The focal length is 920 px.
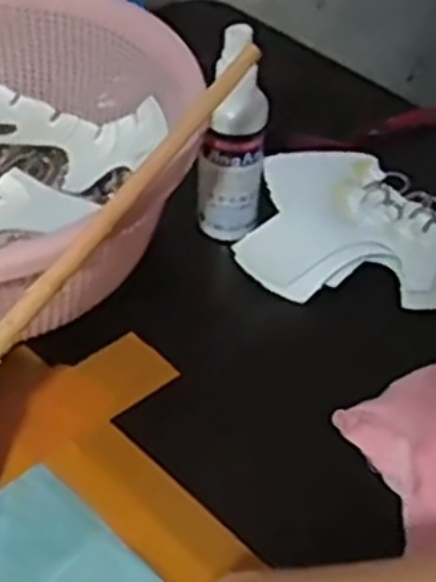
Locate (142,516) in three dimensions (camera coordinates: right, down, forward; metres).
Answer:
(-0.036, 0.108, 0.433)

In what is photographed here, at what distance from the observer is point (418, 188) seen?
60.2 cm

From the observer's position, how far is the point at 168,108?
0.558 meters

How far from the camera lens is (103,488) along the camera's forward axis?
1.466 ft

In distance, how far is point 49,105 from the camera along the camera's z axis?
24.32 inches

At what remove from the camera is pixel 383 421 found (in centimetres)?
44.6

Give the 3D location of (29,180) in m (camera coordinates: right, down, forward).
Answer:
(-0.119, -0.070, 0.591)

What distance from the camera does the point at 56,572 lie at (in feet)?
1.326

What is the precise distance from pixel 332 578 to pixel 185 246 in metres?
0.323

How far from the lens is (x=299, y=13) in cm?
92.4

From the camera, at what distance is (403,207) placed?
22.89 inches

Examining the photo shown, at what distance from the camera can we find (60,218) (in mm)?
573

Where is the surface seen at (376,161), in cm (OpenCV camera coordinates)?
(10.4, -8.4, 60.4)
